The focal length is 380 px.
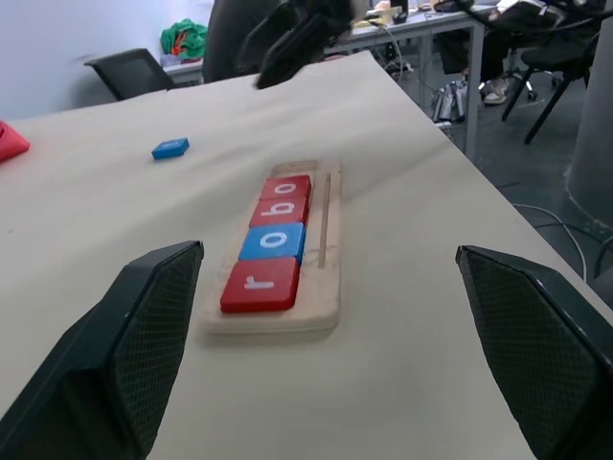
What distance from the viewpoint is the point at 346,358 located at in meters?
0.144

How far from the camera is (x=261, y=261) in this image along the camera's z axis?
18.4 cm

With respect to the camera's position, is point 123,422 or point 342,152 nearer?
point 123,422

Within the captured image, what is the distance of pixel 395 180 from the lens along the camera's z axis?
0.848 feet

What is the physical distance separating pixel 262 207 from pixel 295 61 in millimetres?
129

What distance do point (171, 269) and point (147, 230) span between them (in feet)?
0.635

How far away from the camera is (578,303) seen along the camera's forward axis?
67mm

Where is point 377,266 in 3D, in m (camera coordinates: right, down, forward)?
(0.035, 0.018, 0.186)

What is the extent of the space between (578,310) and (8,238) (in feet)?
1.173

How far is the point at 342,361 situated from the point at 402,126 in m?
0.258

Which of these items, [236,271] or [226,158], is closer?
[236,271]

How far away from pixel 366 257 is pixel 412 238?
0.028 m

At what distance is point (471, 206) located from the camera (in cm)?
21.8

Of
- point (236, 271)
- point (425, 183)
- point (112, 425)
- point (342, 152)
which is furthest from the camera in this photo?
point (342, 152)

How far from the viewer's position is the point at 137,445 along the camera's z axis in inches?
2.52

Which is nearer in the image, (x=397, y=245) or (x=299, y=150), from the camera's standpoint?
(x=397, y=245)

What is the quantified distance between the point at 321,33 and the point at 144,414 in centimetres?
27.5

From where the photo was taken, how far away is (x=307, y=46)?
0.914ft

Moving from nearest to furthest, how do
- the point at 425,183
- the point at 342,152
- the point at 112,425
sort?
the point at 112,425
the point at 425,183
the point at 342,152

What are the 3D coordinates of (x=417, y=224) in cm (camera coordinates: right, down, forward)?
(6.2, -0.4, 21.1)

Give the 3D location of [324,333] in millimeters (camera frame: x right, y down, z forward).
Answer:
(7, 43, 156)

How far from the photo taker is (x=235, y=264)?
0.199m

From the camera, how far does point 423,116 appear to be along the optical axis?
358mm
